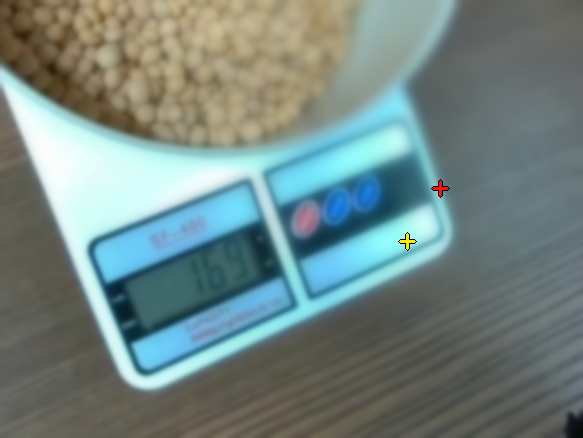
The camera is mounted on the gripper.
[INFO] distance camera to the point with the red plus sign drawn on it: 32 cm
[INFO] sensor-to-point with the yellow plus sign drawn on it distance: 29 cm
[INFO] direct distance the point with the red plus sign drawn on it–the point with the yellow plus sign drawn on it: 4 cm
